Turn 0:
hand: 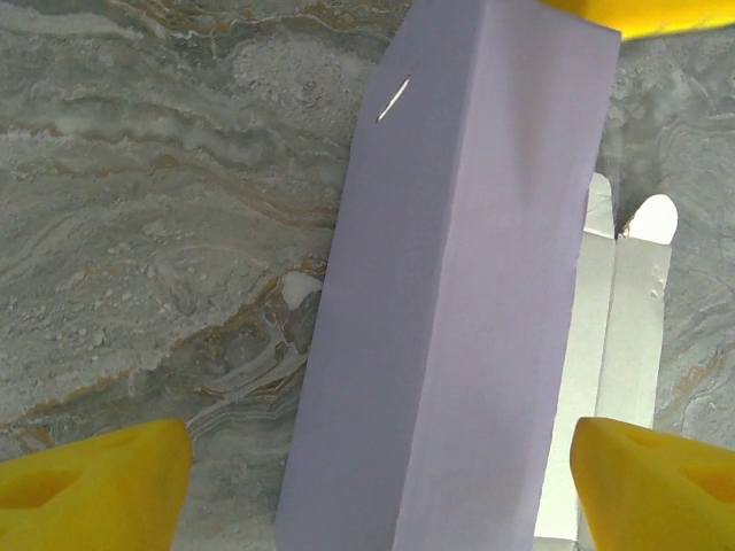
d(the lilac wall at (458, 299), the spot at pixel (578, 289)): 20.7 centimeters
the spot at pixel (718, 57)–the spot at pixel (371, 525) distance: 40.0 centimeters
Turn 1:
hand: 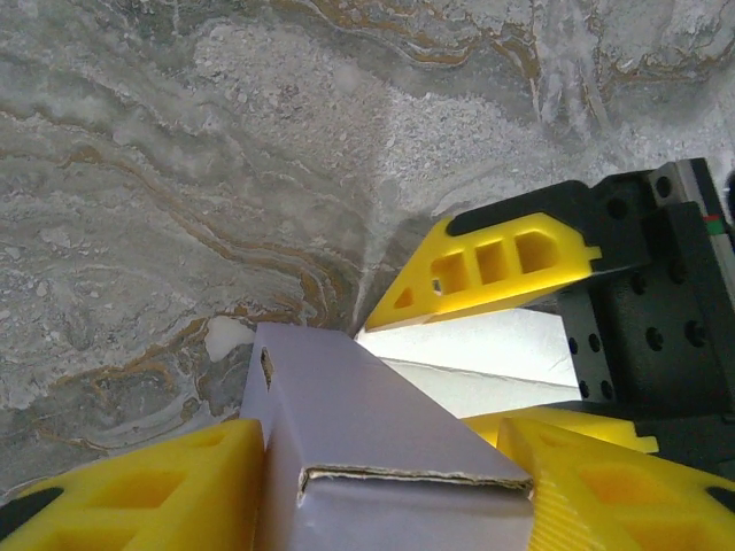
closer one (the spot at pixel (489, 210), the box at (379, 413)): The box at (379, 413)
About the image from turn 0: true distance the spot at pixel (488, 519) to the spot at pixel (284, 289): 15.8 centimeters
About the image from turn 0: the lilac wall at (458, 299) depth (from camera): 10.3 centimeters
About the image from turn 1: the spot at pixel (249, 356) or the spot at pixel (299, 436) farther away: The spot at pixel (249, 356)
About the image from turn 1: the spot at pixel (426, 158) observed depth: 21.6 centimeters
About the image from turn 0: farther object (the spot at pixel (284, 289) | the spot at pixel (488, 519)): The spot at pixel (284, 289)
